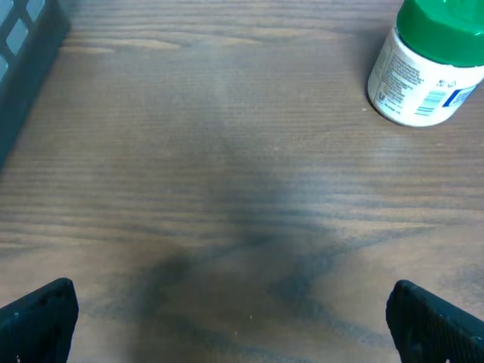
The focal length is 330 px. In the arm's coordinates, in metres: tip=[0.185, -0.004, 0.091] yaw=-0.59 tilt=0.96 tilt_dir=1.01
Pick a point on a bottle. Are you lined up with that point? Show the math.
Bottle: pixel (452, 35)
Going straight down, the gripper lands at: (233, 329)
Gap right in the picture ≈ 0.121 m
Gap up in the picture ≈ 0.141 m
Picture right, in the arm's axes = (cos(yaw), sin(yaw)) = (cos(-0.59), sin(-0.59)) = (0.831, -0.556)
Picture up, in the arm's axes = (-sin(yaw), cos(yaw)) = (0.556, 0.831)
Move = gap right × picture right + gap up × picture up = 0.121 × (0.831, -0.556) + 0.141 × (0.556, 0.831) = (0.179, 0.050) m
Target = tip + move = (0.185, -0.004) + (0.179, 0.050) = (0.364, 0.046) m
Distance to move = √(0.179² + 0.050²) = 0.186 m
Lined up (within 0.02 m)? 0.186 ≥ 0.02, so no
